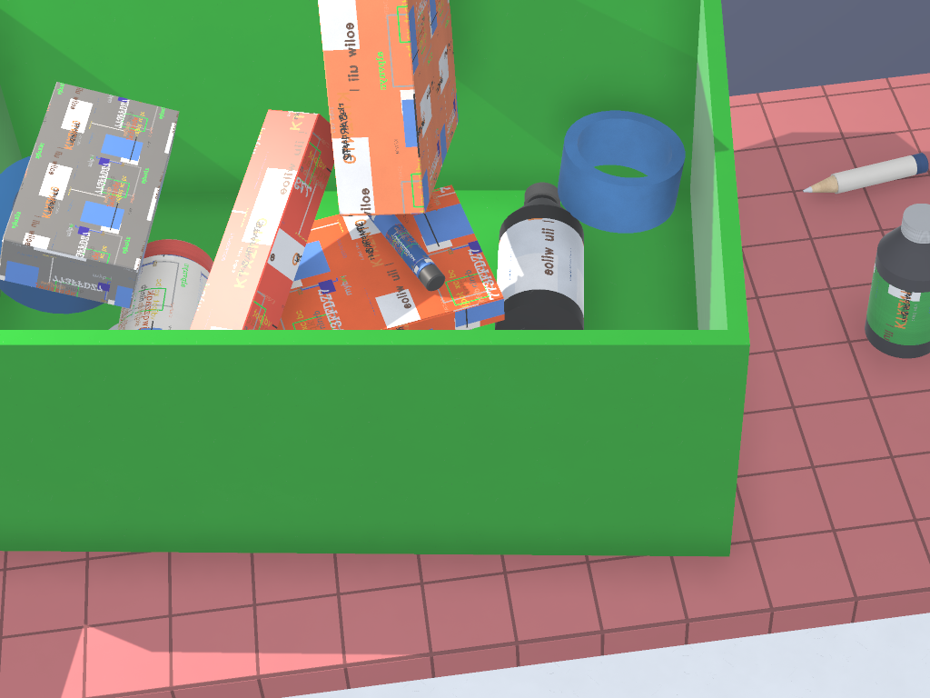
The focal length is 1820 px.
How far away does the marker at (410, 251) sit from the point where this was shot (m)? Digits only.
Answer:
1.29
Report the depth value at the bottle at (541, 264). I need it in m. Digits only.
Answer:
1.41
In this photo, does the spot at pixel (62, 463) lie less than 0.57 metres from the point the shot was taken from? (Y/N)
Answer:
N
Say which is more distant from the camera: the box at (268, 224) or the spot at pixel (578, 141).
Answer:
spot at pixel (578, 141)
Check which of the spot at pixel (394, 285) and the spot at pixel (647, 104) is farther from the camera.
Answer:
spot at pixel (647, 104)
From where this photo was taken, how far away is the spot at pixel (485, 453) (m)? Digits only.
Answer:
1.23
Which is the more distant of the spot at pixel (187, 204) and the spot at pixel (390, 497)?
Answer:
spot at pixel (187, 204)
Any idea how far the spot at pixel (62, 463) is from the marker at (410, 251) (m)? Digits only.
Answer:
0.28
